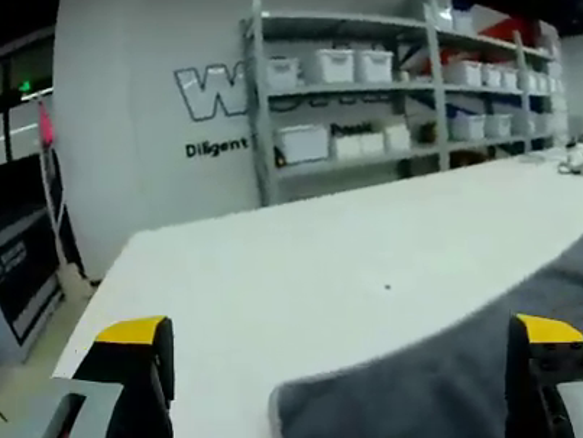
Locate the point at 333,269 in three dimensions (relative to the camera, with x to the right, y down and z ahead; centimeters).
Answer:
(6.7, 8.4, 49.7)

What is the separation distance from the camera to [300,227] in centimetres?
72.9

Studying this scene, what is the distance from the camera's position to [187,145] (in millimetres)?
2386

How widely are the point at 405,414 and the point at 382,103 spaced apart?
3.01 meters

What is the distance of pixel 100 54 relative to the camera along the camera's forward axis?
6.164ft

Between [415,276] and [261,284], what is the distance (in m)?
0.24

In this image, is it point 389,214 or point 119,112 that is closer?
point 389,214

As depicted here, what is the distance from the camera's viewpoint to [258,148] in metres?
2.55

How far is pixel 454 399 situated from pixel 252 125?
2535 mm

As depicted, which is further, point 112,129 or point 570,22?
point 570,22

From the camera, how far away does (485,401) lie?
0.18 m

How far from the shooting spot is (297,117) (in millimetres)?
2594

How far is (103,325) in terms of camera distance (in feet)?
1.26

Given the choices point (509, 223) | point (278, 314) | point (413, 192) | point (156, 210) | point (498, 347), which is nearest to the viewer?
point (498, 347)

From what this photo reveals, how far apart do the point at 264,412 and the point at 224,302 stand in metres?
0.22

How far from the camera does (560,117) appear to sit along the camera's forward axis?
3.16 meters

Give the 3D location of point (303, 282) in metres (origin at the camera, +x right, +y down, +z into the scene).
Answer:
(0.016, 0.098, 0.467)

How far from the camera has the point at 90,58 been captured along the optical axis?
6.064 feet

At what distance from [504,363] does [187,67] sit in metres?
2.67

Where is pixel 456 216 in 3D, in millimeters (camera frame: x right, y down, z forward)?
(373, 0, 630)

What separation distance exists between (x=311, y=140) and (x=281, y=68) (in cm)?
60.3

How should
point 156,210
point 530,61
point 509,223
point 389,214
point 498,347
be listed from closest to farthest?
point 498,347
point 509,223
point 389,214
point 156,210
point 530,61

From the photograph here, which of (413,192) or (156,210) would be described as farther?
(156,210)
